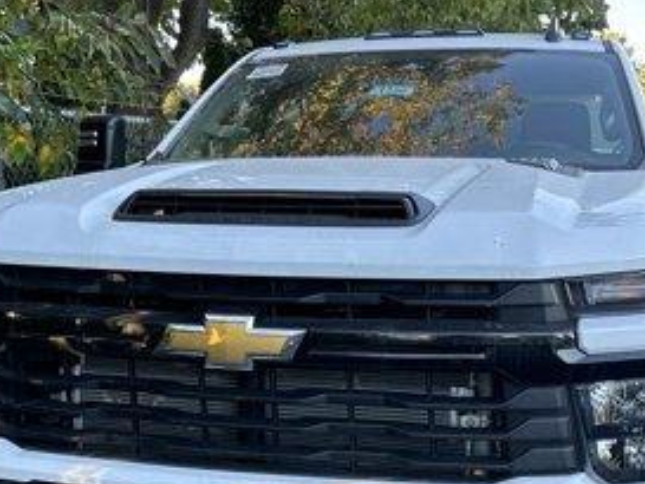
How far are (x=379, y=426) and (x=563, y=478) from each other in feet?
1.41

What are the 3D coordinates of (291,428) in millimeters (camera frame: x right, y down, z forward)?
(-72, 436, 2683)

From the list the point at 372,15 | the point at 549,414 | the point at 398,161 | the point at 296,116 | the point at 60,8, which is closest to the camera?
the point at 549,414

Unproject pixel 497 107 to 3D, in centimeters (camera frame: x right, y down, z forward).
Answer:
(62, -47, 419)

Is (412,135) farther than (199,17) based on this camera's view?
No

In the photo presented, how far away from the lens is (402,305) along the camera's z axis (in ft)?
8.54

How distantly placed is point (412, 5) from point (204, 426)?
7.54m

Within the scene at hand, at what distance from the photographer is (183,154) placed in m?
4.42

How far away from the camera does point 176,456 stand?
280cm

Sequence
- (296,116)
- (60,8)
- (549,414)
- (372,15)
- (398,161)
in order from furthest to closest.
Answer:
(372,15), (60,8), (296,116), (398,161), (549,414)

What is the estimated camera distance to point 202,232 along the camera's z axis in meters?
2.79

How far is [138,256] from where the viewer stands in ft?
9.08

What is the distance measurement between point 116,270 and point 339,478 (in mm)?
728

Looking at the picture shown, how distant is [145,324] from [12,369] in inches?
17.7

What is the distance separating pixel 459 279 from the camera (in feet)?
8.40

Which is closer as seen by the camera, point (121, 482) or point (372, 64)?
point (121, 482)

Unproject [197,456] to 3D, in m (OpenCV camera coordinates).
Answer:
(-0.30, 0.52, 2.78)

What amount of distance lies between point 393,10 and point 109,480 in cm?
774

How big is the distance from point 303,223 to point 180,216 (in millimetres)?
346

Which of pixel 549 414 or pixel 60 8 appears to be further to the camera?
pixel 60 8

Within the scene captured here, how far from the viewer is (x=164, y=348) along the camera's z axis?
2.75 metres

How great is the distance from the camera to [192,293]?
2.73 meters

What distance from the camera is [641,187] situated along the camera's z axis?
10.5 ft
